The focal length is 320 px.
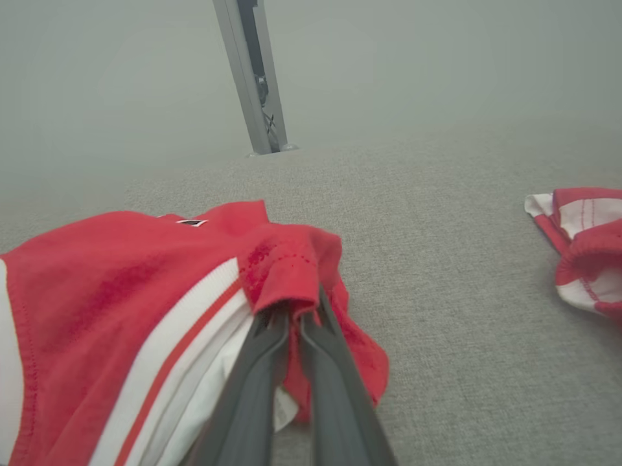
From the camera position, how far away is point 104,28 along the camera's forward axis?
19.95 inches

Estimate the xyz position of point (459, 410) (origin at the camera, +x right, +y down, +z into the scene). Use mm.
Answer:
(60, 73, 128)

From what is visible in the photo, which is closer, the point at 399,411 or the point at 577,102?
the point at 399,411

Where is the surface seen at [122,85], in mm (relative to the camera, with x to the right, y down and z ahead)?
(-333, -261, 561)

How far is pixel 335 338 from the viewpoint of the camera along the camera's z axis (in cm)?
7.4

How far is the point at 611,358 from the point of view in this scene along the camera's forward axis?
0.455 feet

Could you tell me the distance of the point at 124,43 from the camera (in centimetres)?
52.4

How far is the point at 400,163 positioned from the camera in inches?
11.76

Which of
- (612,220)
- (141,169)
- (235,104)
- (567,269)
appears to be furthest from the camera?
(141,169)

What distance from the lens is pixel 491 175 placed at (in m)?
0.263

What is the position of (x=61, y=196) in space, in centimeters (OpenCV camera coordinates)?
(-28.1, -4.2, 34.2)

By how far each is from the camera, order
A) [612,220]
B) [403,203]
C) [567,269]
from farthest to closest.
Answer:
[403,203] → [612,220] → [567,269]

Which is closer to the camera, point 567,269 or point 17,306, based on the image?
point 17,306

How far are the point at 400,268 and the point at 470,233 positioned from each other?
56 millimetres

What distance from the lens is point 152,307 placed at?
0.344ft

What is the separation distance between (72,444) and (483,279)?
199mm

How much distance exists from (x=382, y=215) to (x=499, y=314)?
99 millimetres

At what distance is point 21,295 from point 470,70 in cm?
69.7

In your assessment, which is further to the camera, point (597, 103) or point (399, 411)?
point (597, 103)

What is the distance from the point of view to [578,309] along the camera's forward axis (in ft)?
0.521

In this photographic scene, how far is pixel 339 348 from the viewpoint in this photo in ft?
0.232

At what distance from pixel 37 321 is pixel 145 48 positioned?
0.557 metres

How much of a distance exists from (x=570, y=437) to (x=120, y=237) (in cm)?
20.1
